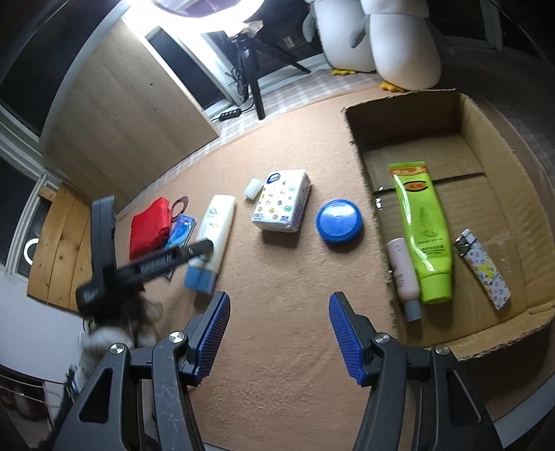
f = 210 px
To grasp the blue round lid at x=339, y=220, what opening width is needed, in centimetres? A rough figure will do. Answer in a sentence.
In reality, the blue round lid at x=339, y=220 is 5 cm wide.
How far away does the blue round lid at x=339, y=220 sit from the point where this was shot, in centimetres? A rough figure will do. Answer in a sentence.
The blue round lid at x=339, y=220 has a depth from the camera of 22 cm.
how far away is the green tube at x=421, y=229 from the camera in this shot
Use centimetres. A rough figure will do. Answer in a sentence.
The camera sees the green tube at x=421, y=229 at a depth of 16 cm.
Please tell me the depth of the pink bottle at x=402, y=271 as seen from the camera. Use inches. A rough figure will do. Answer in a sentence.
Along the camera's viewing axis, the pink bottle at x=402, y=271 is 6 in out.
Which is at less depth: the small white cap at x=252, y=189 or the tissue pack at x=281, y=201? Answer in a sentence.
Checking the small white cap at x=252, y=189 against the tissue pack at x=281, y=201, the one with less depth is the tissue pack.
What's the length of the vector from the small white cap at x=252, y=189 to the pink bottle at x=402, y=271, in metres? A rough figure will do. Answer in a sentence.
In the real scene, the small white cap at x=252, y=189 and the pink bottle at x=402, y=271 are separated by 0.22 m, point to point.
